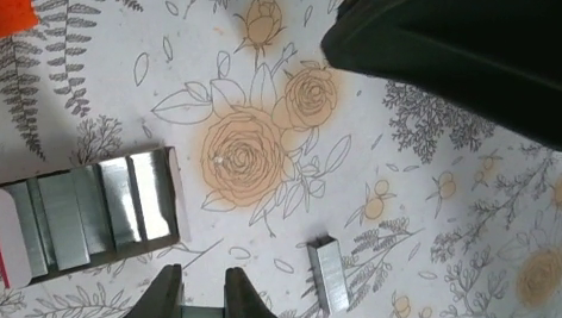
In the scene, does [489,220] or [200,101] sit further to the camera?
[489,220]

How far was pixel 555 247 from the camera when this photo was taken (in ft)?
1.10

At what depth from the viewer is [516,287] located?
32.5cm

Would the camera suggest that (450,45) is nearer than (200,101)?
Yes

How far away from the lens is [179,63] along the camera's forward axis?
0.20 metres

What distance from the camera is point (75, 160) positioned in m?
0.19

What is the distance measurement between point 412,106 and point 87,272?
0.17 m

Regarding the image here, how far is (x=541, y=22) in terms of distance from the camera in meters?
0.12

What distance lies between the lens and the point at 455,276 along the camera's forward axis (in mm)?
298

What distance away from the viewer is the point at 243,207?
0.743 feet

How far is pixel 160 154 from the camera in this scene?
196mm

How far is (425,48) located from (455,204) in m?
0.16

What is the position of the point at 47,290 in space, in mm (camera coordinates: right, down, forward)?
(-93, 52, 189)

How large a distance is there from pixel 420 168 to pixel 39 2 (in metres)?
0.19

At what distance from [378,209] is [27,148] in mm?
167

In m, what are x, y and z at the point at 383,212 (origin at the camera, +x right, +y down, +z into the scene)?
(0.051, 0.028, 0.266)

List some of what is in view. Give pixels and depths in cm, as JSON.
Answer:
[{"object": "red-and-white staple box", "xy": [83, 211], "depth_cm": 18.4}]

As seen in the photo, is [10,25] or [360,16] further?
[10,25]
